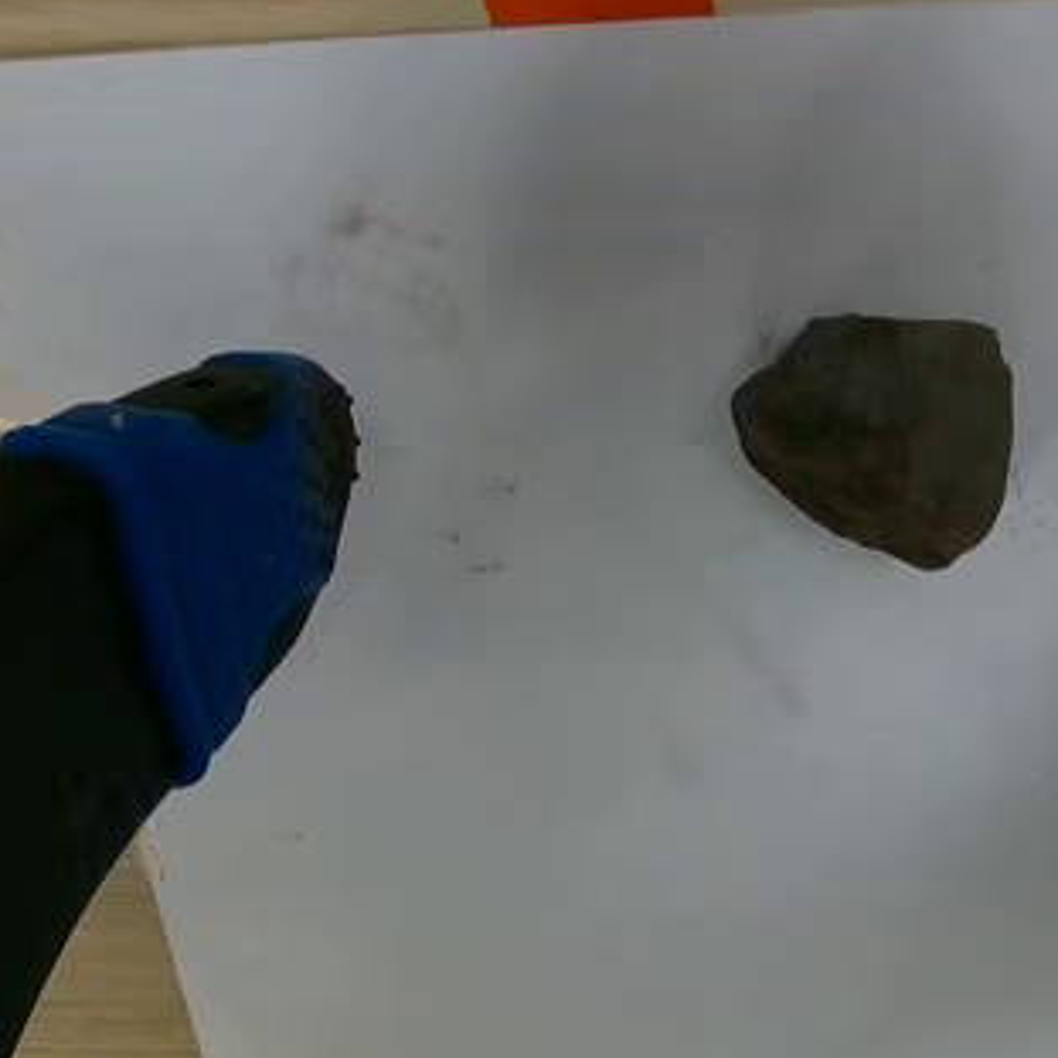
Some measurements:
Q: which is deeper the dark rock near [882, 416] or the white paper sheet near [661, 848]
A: The white paper sheet is further.
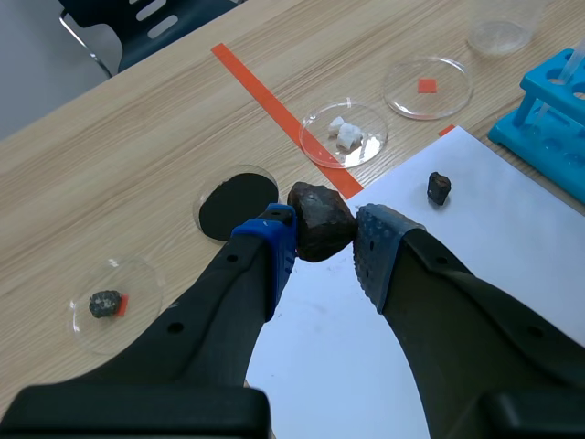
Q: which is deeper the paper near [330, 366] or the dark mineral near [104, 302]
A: The dark mineral is further.
